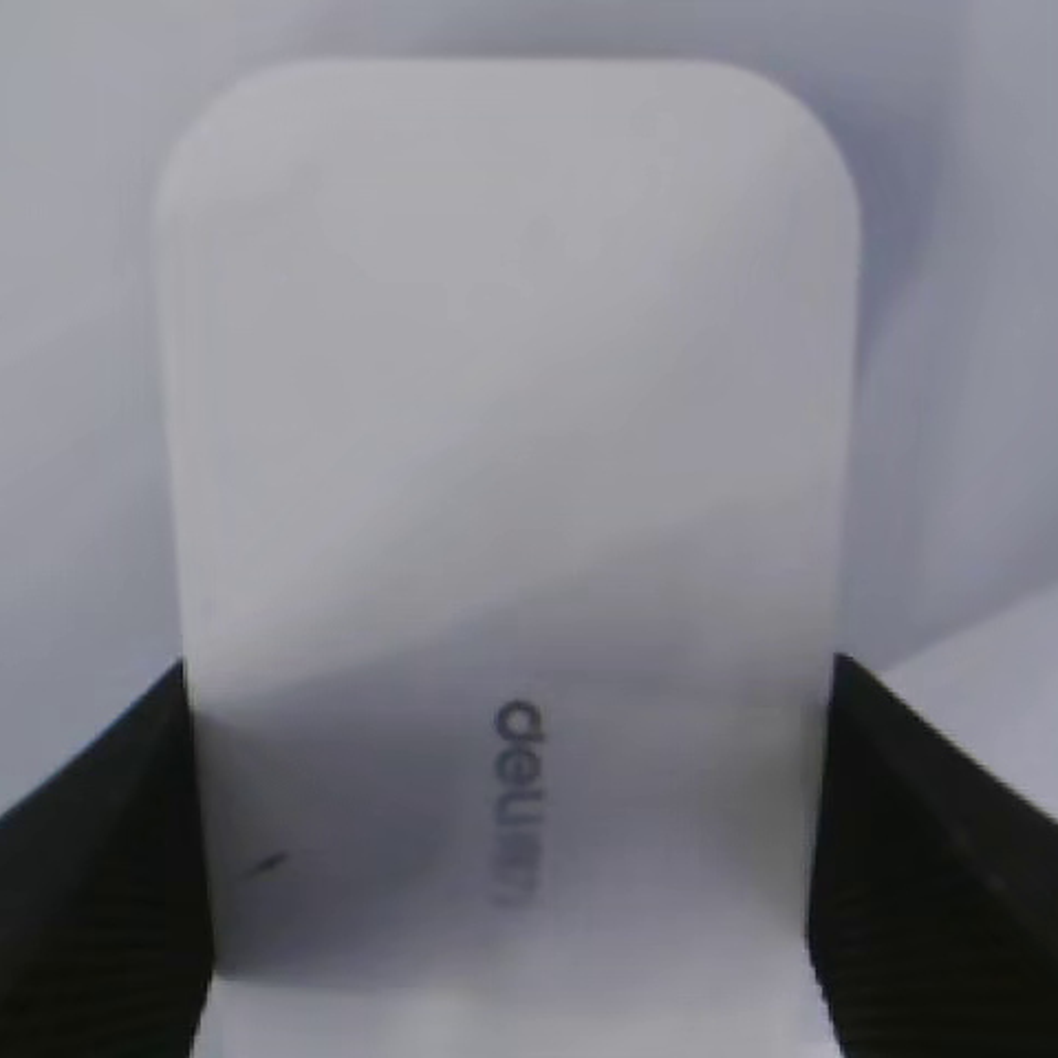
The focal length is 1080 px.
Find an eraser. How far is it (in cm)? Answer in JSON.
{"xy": [508, 554], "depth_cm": 9.8}
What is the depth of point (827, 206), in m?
0.093
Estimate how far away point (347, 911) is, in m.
0.108
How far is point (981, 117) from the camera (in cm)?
12.6
